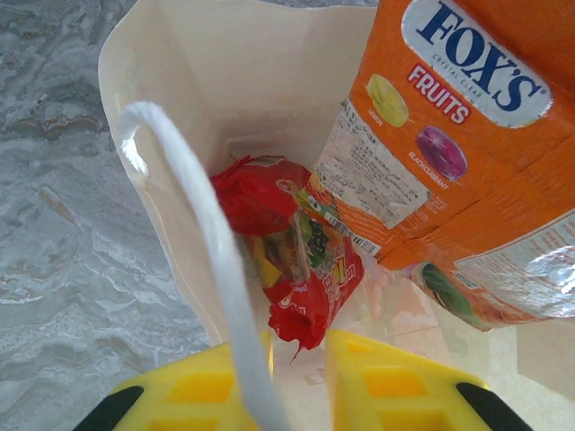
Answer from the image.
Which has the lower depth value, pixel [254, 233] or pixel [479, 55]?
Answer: Looking at pixel [254, 233] and pixel [479, 55], what sits nearer the lens is pixel [479, 55].
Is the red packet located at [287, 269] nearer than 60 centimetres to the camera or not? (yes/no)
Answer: Yes
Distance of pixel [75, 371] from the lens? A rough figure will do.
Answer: The camera is separated from pixel [75, 371] by 34 centimetres.
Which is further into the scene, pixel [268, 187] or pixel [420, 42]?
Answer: Ranking pixel [268, 187] and pixel [420, 42] by depth, the farther comes out as pixel [268, 187].
